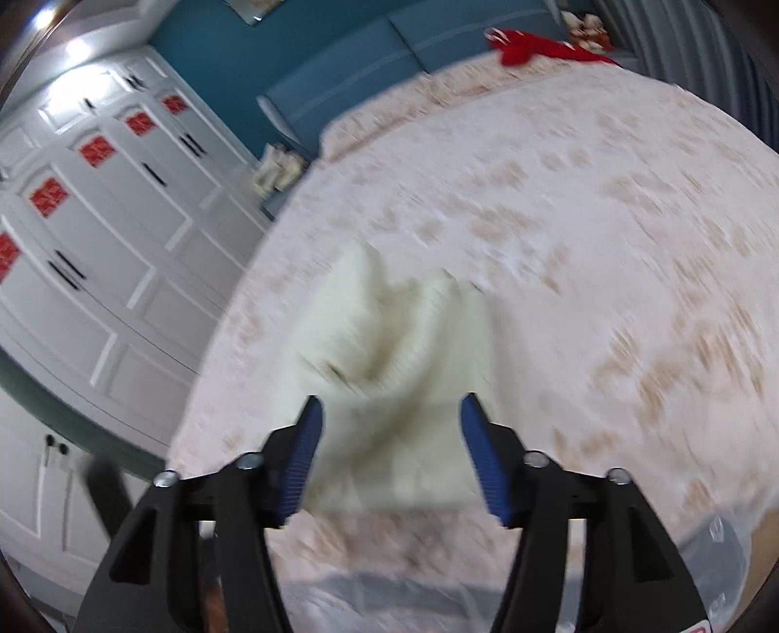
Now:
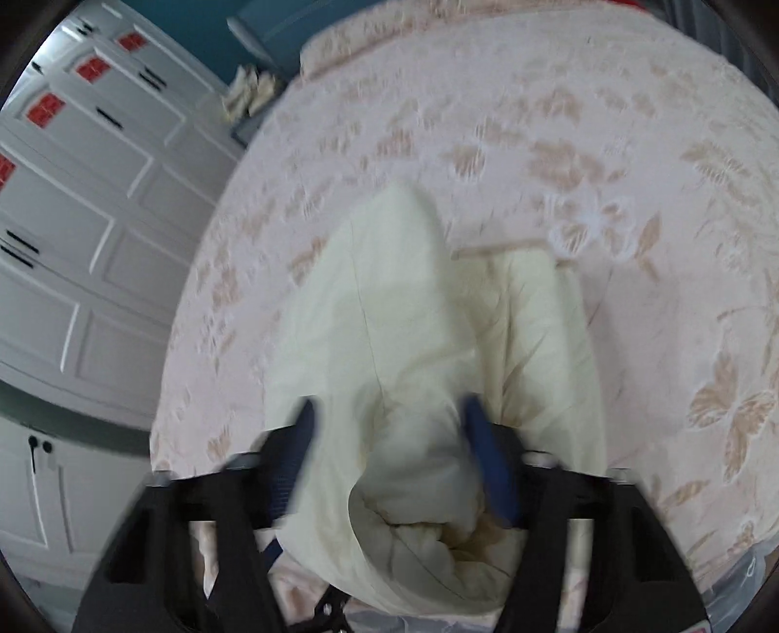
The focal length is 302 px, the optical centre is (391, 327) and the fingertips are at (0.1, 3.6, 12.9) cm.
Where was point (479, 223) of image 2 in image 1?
[426, 272]
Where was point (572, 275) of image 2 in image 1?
[481, 295]
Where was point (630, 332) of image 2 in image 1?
[533, 333]
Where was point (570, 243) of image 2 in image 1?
[493, 279]
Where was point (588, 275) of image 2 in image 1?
[502, 298]
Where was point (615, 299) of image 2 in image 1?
[522, 312]
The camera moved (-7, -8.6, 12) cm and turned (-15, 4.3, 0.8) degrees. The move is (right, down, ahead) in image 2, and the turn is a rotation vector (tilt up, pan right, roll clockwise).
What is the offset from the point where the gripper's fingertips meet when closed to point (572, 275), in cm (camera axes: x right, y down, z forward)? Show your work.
Match in image 1: (481, 295)
Lens distortion: too large to triangulate
Depth ≈ 23.8 cm
Right of the camera ≈ 16.6 cm
Down from the camera ≈ -4.7 cm
From the fingertips = (right, down, depth) − fingertips = (16.6, -4.7, 23.8) − (0.1, 3.6, 12.9) = (16.5, -8.3, 10.9) cm
Would closing now pinch that exact spot? no
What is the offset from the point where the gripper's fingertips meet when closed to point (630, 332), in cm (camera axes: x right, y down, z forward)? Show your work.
Match in image 1: (533, 333)
Lens distortion: too large to triangulate
Depth ≈ 20.2 cm
Right of the camera ≈ 20.8 cm
Down from the camera ≈ 0.4 cm
From the fingertips = (right, down, depth) − fingertips = (20.8, 0.4, 20.2) − (0.1, 3.6, 12.9) = (20.7, -3.2, 7.3) cm
Would closing now pinch that exact spot? no
